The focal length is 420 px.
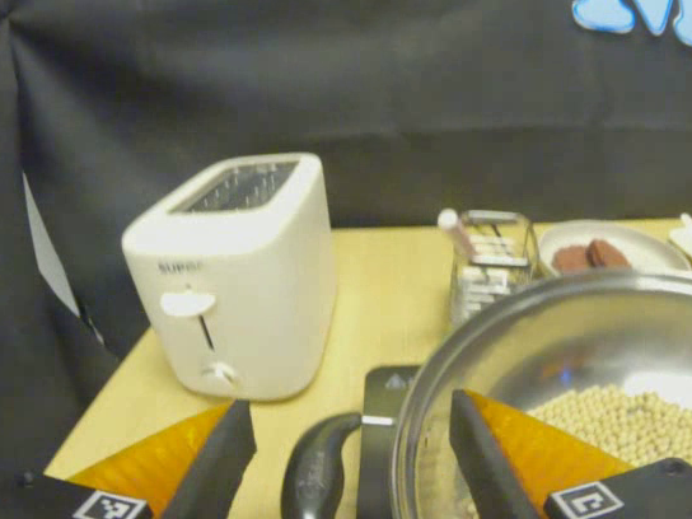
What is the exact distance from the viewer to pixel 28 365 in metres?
0.497

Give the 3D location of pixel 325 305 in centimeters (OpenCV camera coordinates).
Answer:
(-2.1, 5.2, 39.8)

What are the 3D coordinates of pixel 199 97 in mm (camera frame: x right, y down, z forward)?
(-214, -264, 519)

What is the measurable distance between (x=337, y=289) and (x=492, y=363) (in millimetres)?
300

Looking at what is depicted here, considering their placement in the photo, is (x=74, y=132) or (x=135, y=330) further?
(x=135, y=330)

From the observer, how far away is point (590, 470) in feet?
0.256

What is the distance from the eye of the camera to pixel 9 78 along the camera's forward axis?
1.463ft

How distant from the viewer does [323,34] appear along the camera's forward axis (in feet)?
1.546

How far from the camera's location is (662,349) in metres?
0.210

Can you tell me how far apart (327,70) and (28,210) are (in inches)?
24.49

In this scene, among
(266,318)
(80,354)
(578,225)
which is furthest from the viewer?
(80,354)

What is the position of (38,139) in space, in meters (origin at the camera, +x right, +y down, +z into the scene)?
(-0.545, -0.229, 0.538)

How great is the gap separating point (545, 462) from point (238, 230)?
0.732 feet

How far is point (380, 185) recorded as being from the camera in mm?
587

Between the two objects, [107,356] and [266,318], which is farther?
[107,356]

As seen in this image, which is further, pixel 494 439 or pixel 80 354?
pixel 80 354

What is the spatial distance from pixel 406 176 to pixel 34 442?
779 millimetres

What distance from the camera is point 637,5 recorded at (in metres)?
0.395

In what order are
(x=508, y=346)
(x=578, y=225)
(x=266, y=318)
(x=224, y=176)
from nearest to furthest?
(x=508, y=346) → (x=266, y=318) → (x=224, y=176) → (x=578, y=225)

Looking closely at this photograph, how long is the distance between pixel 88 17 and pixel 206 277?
0.575 meters

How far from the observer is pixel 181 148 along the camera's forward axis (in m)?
0.567

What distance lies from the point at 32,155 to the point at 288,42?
1.697ft

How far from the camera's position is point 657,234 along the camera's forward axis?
519 millimetres
